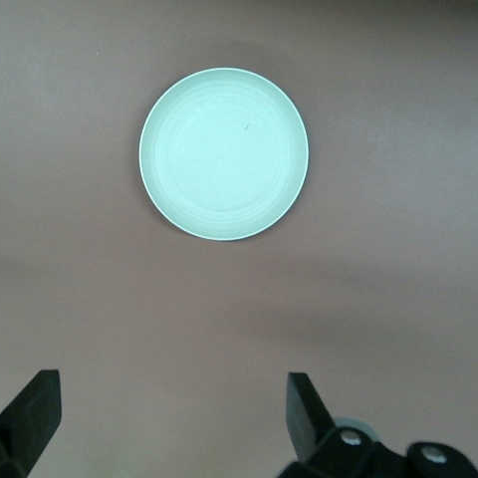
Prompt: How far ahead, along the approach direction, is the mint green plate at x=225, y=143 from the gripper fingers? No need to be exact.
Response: 38 cm forward.

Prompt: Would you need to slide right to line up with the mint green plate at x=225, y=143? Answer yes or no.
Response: Yes

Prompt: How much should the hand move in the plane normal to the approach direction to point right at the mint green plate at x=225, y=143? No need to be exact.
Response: 5 cm right, 15 cm up.

